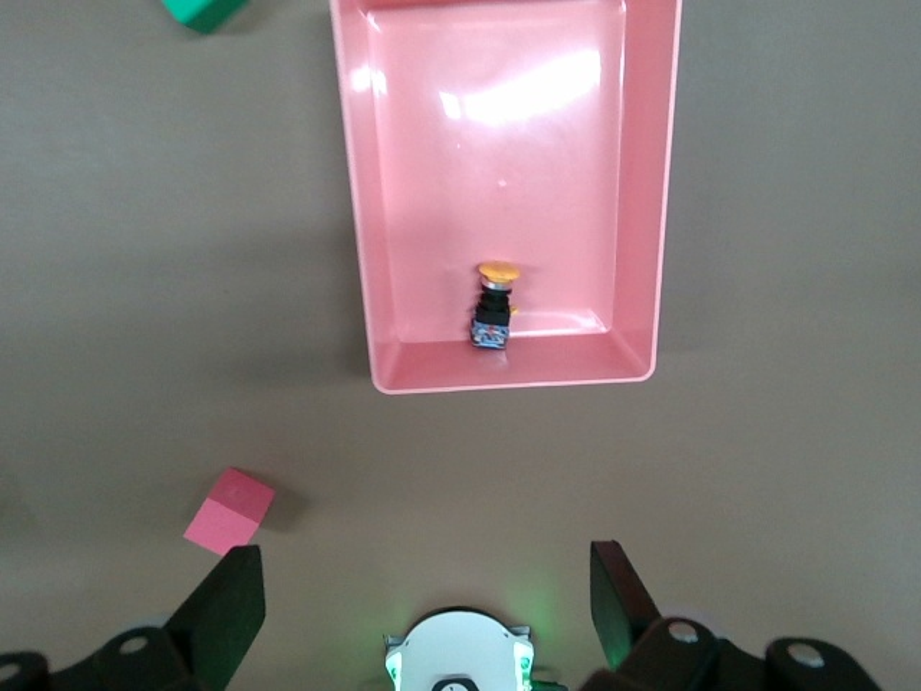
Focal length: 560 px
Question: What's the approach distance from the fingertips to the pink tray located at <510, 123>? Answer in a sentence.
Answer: The approach depth from the fingertips to the pink tray located at <510, 123> is about 0.356 m.

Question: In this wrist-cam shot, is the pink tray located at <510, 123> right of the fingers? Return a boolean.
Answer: True

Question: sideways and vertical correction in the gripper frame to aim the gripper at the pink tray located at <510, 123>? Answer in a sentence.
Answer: The alignment correction needed for the pink tray located at <510, 123> in the end effector's frame is 0.055 m to the right and 0.219 m up.

